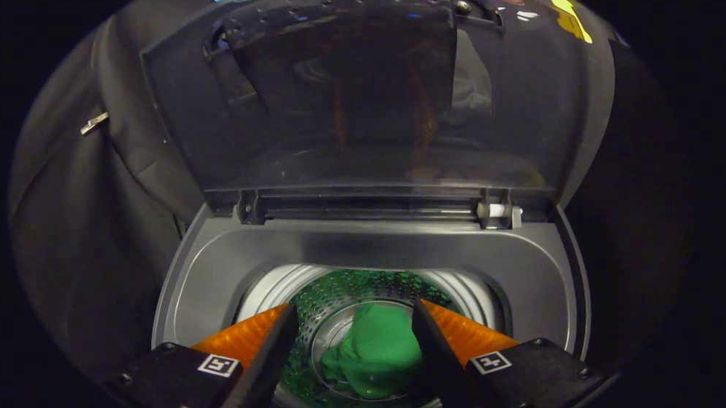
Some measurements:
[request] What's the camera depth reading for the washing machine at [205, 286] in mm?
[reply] 193 mm
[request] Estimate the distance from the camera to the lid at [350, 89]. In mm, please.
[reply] 146 mm
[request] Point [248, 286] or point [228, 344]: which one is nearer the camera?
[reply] point [228, 344]
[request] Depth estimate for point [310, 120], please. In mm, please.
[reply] 165 mm
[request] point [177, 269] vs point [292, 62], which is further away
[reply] point [177, 269]
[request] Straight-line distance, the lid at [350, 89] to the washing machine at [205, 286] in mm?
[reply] 246 mm
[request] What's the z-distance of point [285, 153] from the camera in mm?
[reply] 187 mm
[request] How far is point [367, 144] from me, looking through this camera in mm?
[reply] 176 mm
